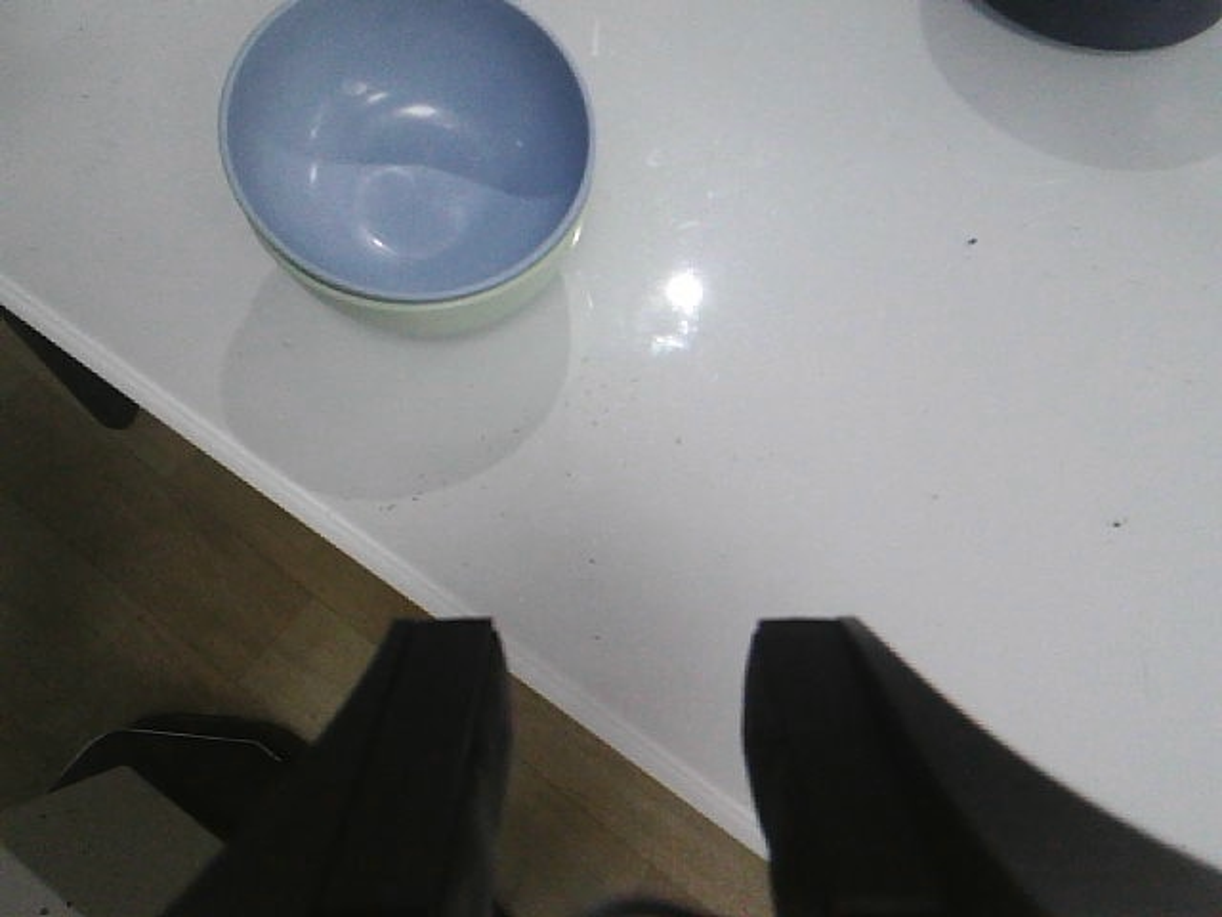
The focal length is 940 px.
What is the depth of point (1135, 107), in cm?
46.1
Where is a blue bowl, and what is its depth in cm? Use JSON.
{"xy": [409, 142], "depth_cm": 40.2}
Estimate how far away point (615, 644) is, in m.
0.345
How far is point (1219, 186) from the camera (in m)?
0.442
